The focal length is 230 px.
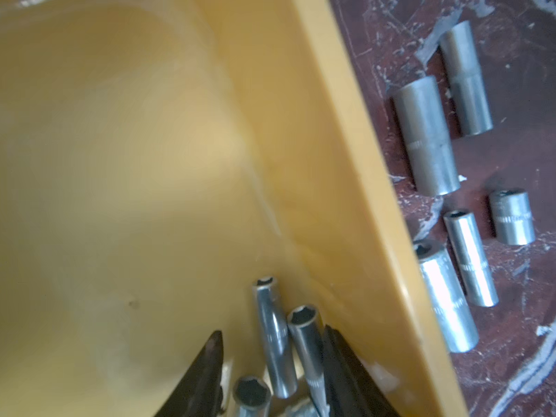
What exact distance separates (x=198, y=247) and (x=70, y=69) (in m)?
0.079

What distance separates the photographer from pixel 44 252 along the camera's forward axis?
8.8cm

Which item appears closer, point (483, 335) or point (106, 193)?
point (106, 193)

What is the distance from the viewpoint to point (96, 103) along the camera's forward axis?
0.088 m

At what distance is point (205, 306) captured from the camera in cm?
10.0

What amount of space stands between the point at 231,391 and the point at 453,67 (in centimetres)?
17.3

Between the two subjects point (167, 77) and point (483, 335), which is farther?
point (483, 335)

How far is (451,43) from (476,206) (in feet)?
0.252

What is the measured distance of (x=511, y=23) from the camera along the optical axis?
0.123m

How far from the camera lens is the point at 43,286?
0.088 meters

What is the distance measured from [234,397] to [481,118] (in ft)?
0.531

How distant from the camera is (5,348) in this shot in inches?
3.43

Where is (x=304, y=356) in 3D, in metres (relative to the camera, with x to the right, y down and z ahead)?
(0.010, 0.054, 0.092)

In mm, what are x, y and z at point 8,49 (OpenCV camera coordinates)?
(-97, -53, 81)

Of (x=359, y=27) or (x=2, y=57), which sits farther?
(x=359, y=27)

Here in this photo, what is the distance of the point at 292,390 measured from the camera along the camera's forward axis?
9.7 centimetres

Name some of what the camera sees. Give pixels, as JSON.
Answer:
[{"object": "storage box", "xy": [356, 181]}]

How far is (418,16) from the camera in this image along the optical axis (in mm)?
114
